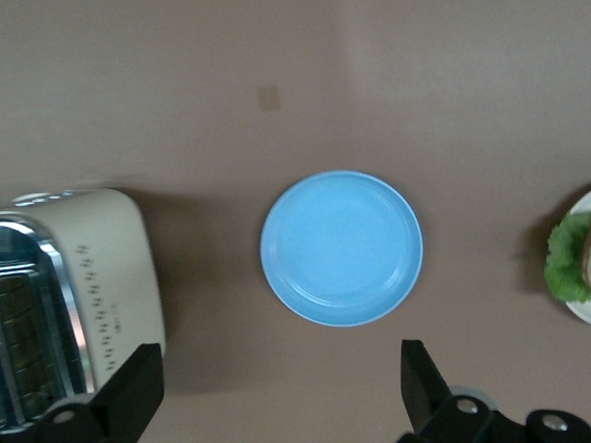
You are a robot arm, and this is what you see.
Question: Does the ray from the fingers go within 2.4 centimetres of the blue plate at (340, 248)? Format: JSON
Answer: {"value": false}

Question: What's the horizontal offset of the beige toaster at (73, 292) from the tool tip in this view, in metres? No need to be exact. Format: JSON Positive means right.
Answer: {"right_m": -0.20}

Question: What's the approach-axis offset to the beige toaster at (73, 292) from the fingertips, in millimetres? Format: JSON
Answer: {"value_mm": 182}

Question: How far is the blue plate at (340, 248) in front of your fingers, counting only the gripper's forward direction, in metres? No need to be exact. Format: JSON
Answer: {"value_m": 0.35}

